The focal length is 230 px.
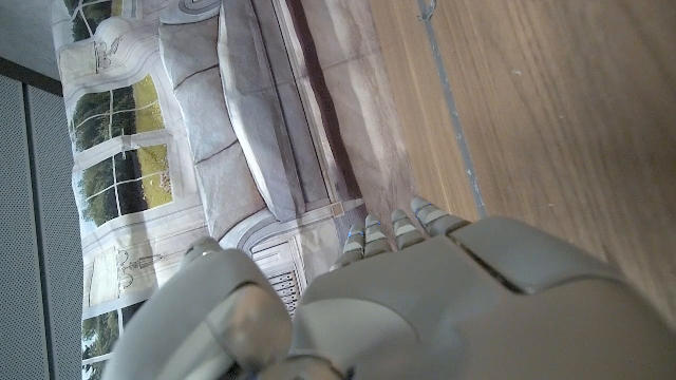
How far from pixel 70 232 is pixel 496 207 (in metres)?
1.75

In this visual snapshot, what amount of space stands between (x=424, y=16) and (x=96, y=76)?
0.87m

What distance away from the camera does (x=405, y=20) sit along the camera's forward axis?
342 millimetres

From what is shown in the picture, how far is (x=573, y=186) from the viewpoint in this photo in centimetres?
13.2

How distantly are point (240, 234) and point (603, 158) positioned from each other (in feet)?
1.85

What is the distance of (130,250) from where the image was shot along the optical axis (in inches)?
21.72

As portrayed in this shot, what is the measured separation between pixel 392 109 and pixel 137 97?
683mm

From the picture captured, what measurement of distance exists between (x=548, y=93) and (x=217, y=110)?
60.5cm

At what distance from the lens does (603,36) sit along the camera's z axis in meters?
0.10

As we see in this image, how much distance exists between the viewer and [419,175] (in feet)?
1.50

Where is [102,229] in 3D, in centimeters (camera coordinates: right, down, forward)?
(-55.8, 7.5, 57.1)

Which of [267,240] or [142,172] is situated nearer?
[267,240]

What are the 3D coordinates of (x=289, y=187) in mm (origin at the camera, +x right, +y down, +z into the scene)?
(-93, -17, 512)

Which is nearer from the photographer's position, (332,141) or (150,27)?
(332,141)

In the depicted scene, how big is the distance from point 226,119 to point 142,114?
10.73 inches

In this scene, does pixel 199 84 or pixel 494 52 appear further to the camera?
pixel 199 84

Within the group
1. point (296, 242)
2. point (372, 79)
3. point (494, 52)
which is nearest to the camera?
point (494, 52)

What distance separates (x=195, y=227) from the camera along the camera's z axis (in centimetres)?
57.3

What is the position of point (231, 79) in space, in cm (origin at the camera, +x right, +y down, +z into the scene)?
(-24.3, -25.7, 56.5)

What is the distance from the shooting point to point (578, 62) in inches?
4.49

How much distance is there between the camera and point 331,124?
1.771ft

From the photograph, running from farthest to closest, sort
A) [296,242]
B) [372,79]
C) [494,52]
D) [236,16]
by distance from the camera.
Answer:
[236,16] → [372,79] → [296,242] → [494,52]

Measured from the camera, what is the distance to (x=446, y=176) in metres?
0.32
